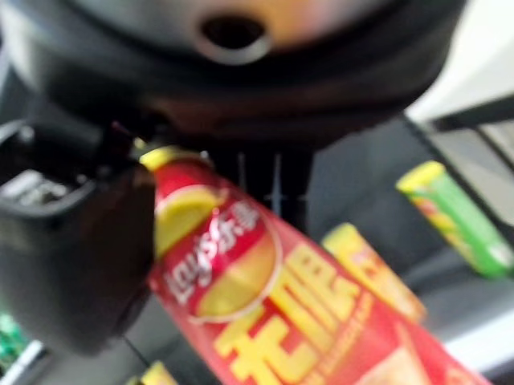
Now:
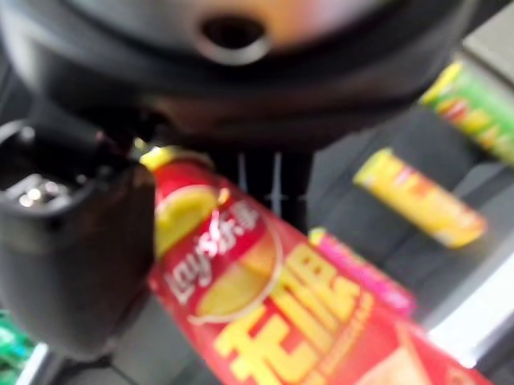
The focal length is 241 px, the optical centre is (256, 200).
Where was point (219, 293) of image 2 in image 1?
moved
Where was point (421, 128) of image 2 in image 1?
[369, 199]
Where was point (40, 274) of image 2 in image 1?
on the gripper
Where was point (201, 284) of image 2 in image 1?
moved
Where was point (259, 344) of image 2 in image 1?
moved
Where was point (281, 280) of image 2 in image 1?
moved
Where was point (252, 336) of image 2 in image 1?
moved
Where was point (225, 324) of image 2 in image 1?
moved
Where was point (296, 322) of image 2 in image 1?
moved
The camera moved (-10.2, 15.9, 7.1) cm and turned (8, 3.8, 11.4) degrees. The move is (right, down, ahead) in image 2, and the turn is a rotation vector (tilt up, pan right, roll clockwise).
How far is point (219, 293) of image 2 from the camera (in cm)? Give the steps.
In image 1: it moved, so can't triangulate
Depth by eye ≈ 6.6 cm
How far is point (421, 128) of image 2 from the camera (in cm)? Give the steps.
In image 1: (369, 199)
Lens distortion: small
Corrected for the turn = (369, 199) rotated by (-8, -3.8, -11.4) degrees = (351, 212)
Shift in y = 212 − 128 = 84 px
Pixels from centre = 212 − 200 = 12 px
Depth = (focal length × move down − pixels from centre × move ahead) / shift = (241 × 15.9 − 12 × 7.1) / 84 = (3831.9 − 85.2) / 84 = 3746.7 / 84 = 44.6 cm
